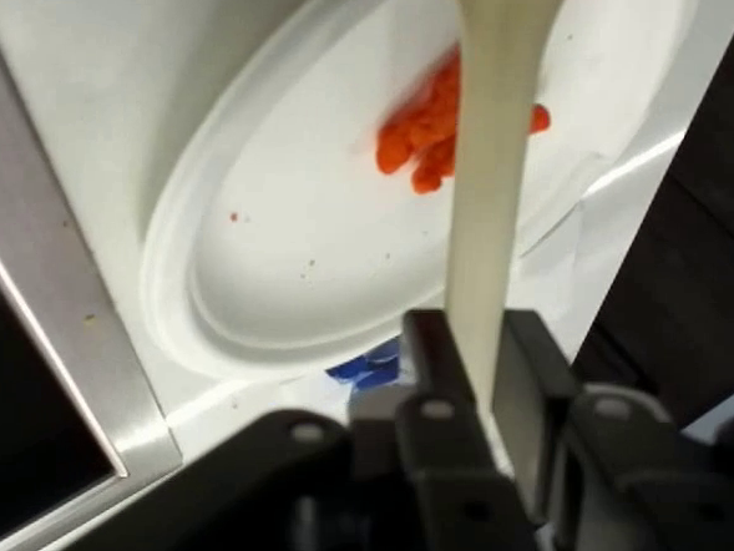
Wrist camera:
What's the z-distance of the white plate at <178, 287> from the camera? Answer: 17.8 cm
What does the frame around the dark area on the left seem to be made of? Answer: Brushed metal
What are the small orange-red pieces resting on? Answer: A white plate
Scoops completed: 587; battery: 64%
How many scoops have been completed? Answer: 587 scoops have been completed.
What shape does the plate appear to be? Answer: Oval
